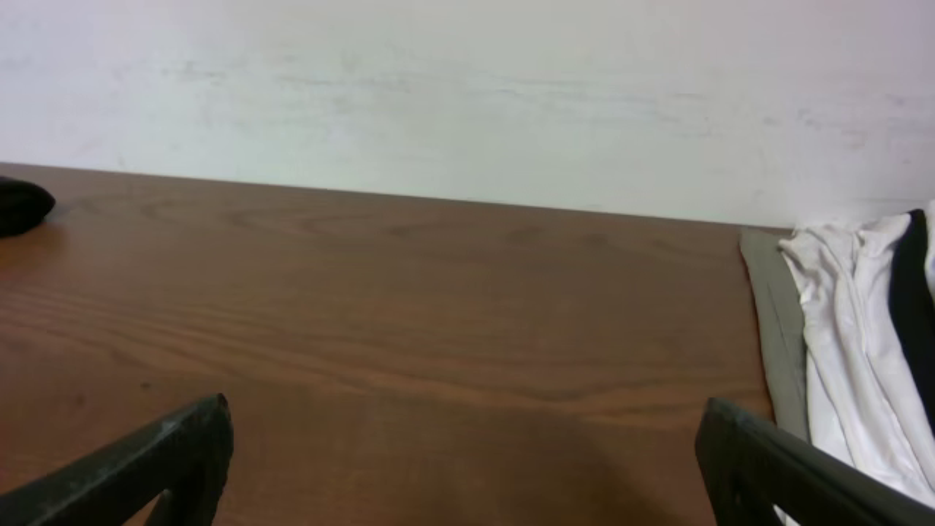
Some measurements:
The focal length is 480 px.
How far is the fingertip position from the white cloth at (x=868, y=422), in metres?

Close to 0.321 metres.

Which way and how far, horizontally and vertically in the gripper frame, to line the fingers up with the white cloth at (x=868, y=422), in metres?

It's 0.248 metres to the right and 0.139 metres down in the gripper's frame.

